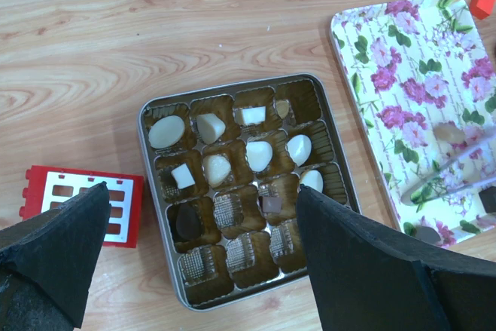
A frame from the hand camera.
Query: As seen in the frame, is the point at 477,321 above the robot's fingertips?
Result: no
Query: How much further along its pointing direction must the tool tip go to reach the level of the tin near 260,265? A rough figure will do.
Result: 3cm
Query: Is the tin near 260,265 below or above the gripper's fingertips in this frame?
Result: below
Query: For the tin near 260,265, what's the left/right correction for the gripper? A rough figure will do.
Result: 5cm right
